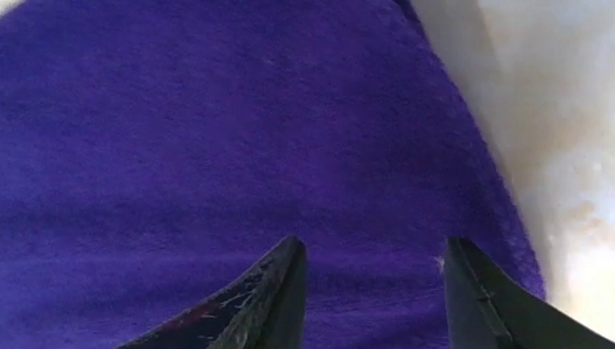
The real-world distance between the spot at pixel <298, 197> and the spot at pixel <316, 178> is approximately 1.0 cm.
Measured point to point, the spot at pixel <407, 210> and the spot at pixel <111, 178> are 10.4 cm apart.
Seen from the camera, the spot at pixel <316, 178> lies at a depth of 17.4 cm.
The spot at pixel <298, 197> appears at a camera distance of 17.9 cm.
